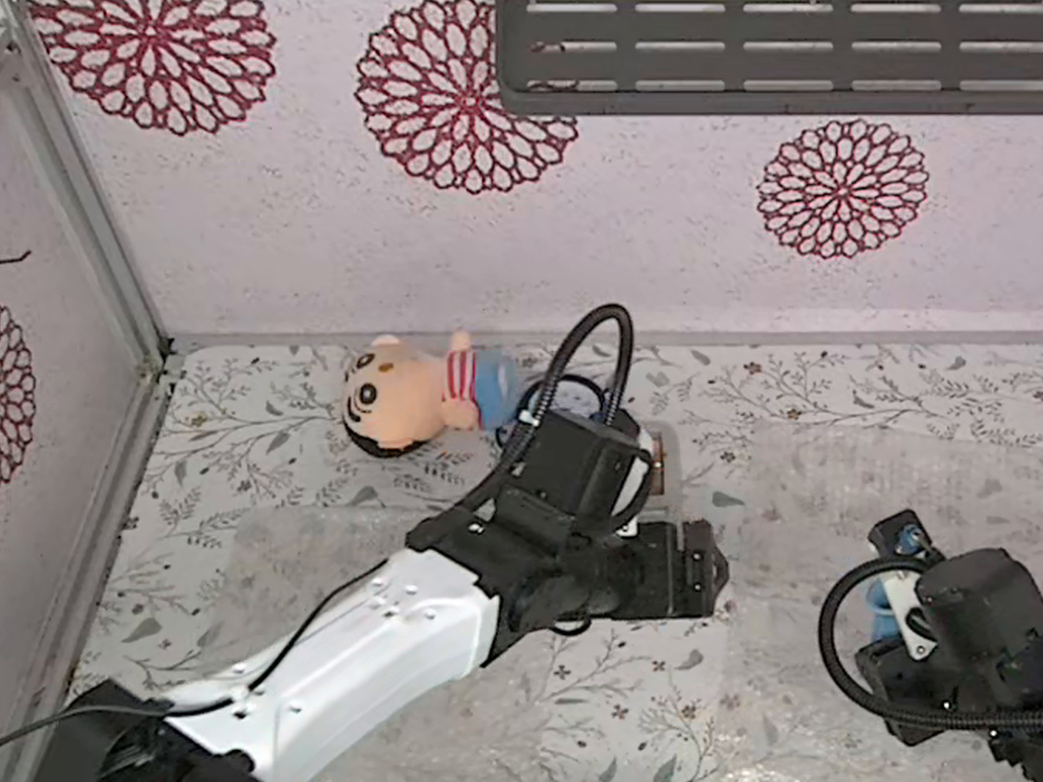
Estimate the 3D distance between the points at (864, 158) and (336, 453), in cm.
59.7
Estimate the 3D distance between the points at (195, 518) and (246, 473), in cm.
6.5
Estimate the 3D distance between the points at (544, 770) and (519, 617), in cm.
33.9
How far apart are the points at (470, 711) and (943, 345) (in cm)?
63.9
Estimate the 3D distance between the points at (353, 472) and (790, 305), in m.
0.501
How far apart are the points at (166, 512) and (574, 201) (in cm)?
49.7
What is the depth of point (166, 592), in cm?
104.5
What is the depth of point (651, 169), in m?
1.126
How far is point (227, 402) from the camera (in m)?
1.186
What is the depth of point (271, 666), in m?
0.520
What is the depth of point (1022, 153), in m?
1.114
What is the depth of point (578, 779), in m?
0.929
